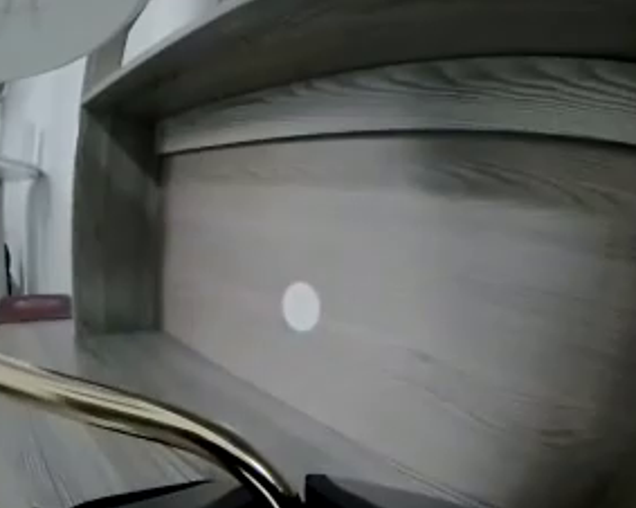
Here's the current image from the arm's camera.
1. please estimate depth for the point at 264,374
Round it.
14 inches
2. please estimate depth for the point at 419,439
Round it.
10 inches
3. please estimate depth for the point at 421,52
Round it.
9 inches
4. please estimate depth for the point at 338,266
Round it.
12 inches
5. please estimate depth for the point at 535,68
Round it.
8 inches
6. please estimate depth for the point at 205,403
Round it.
13 inches
